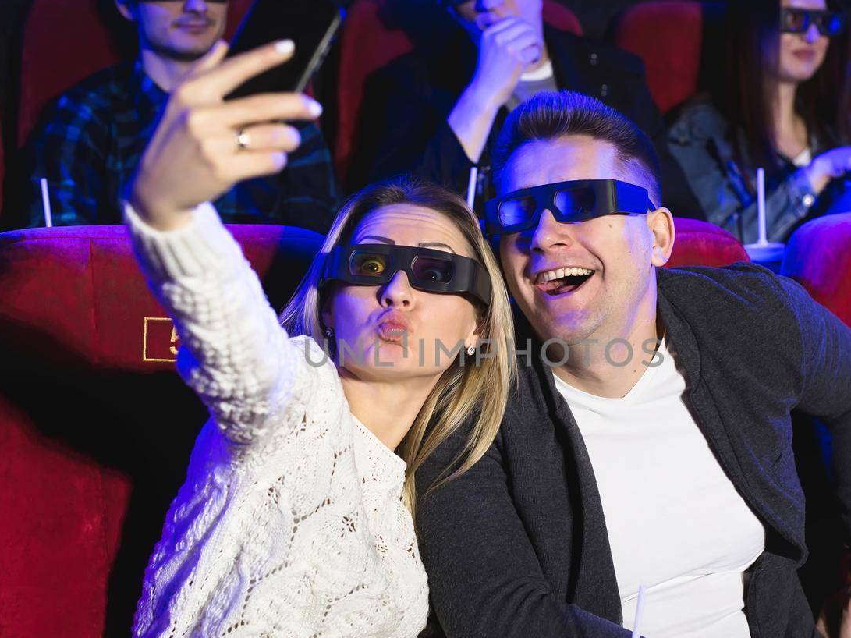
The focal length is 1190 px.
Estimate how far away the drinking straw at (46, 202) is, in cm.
175.3
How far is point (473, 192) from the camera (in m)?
1.903
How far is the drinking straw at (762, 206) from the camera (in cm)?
209.2
